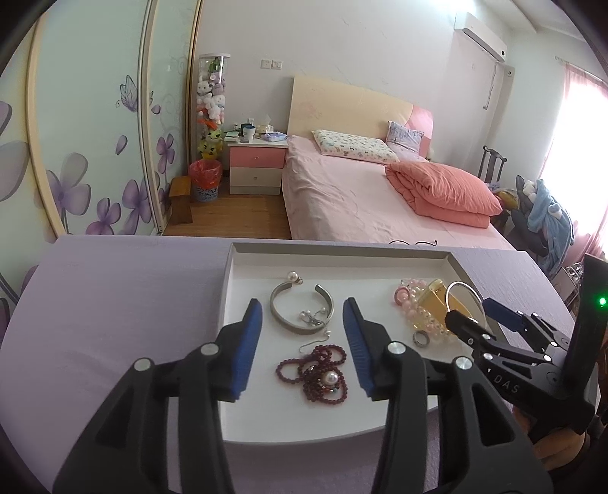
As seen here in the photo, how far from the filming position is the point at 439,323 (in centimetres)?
22.2

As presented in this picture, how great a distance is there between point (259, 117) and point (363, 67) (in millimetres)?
1061

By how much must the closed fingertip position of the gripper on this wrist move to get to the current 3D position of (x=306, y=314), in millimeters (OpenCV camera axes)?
(3, 34, 105)

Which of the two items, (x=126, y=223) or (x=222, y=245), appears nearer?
(x=222, y=245)

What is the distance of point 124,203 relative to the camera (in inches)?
34.74

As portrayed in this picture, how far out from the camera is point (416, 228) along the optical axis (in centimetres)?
104.2

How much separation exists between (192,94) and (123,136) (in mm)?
997

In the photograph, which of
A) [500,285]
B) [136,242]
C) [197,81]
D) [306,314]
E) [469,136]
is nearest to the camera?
[306,314]

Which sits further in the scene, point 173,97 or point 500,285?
point 173,97

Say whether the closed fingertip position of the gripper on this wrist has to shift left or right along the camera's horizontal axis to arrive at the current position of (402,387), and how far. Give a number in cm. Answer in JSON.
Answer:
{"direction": "right", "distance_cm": 3.0}

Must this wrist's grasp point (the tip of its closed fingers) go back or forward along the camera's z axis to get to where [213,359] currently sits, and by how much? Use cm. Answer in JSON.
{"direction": "back", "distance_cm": 6.1}

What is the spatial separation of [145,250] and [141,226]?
110.1 centimetres

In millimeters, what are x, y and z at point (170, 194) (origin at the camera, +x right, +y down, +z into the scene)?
(-885, -359, 1357)

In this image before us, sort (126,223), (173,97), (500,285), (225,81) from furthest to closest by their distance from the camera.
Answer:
(225,81), (173,97), (126,223), (500,285)

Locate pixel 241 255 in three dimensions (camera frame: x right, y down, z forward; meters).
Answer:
(-0.072, 0.009, 0.267)

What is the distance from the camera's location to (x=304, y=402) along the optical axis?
6.54 inches

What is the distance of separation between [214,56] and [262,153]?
932 mm

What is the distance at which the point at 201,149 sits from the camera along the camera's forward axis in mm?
1678

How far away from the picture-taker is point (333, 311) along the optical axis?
236 mm

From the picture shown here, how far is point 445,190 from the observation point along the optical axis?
3.463 feet

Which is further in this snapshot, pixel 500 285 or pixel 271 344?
pixel 500 285

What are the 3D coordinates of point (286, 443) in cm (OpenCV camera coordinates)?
(-1.1, 12.9, 11.3)

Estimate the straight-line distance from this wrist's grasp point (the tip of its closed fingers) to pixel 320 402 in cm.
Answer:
10.4

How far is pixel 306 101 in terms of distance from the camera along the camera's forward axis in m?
1.688

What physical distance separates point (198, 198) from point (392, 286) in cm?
171.0

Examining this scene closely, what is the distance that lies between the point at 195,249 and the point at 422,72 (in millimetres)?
2579

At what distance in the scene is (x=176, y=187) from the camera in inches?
56.06
